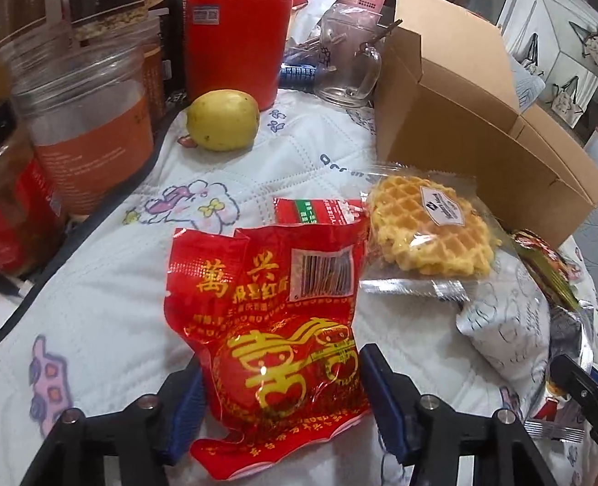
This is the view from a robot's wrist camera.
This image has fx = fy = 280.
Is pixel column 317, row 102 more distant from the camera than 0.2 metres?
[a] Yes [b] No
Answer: [a]
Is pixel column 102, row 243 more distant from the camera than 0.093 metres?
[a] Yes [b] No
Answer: [a]
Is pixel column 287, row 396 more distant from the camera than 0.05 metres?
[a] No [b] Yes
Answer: [b]
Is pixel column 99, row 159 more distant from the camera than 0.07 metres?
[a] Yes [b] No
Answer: [a]
